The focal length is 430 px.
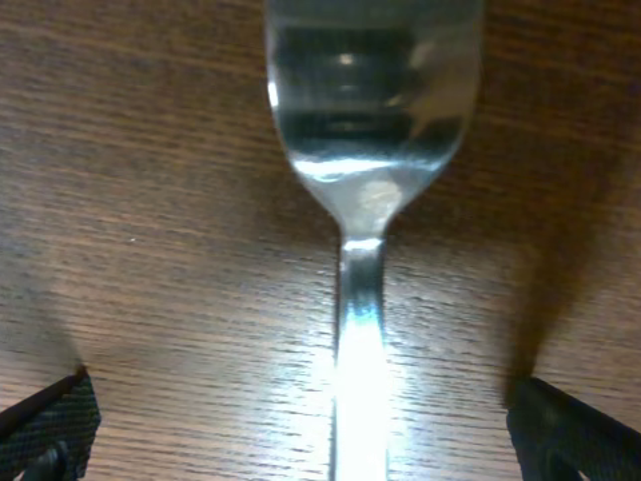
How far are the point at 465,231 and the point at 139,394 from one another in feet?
0.256

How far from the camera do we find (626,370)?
99 mm

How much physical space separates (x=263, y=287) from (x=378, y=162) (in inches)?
1.33

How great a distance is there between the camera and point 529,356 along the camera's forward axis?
96mm

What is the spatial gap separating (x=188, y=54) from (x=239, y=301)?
4.6cm

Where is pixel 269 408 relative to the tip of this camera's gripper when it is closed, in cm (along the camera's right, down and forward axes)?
(-0.7, 0.4, 0.4)

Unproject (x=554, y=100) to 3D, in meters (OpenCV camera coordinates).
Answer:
(0.039, -0.023, 0.074)

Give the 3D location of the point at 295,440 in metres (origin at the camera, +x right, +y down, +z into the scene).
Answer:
(-0.006, 0.048, 0.103)

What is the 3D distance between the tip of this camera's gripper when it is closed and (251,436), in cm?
1.8

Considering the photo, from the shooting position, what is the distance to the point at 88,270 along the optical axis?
0.082 meters

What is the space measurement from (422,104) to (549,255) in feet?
0.137

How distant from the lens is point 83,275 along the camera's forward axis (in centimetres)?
8.3

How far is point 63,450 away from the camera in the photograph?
8.1cm

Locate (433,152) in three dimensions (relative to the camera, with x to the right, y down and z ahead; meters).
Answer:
(0.018, -0.014, 0.071)

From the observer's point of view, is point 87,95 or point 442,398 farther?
point 442,398

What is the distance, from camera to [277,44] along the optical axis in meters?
0.066

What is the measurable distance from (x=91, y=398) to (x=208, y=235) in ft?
0.154

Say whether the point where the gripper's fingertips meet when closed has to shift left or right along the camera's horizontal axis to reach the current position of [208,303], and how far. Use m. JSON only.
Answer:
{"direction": "left", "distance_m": 0.017}

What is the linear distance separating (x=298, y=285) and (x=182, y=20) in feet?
0.165

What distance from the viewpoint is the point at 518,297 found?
0.090 metres

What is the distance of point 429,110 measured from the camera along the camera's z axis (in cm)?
6.8

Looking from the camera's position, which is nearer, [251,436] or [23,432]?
[23,432]

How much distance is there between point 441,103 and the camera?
0.069 metres
